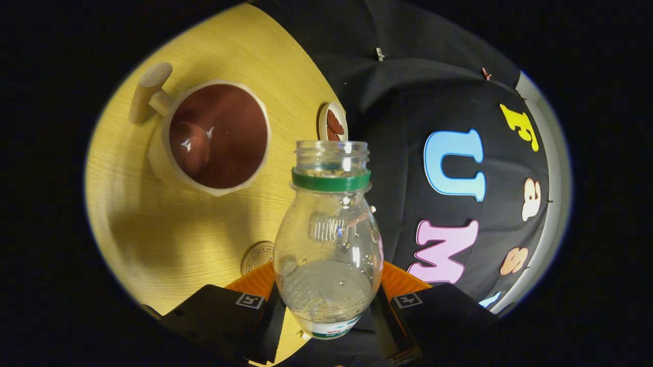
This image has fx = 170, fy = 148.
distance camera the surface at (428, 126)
21.7 in.
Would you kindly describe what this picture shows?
A gripper holds a clear, open bottle with a green ring around its neck, with a mug on a wooden surface to the left and colourful letters on black fabric to the right.
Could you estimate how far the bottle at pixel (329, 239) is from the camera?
It's 3.3 in away.
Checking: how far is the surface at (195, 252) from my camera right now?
Looks like 5.8 in.
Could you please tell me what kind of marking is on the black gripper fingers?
Small black-and-white square markers
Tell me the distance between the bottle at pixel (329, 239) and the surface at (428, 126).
~27.5 in
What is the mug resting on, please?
A light wooden surface
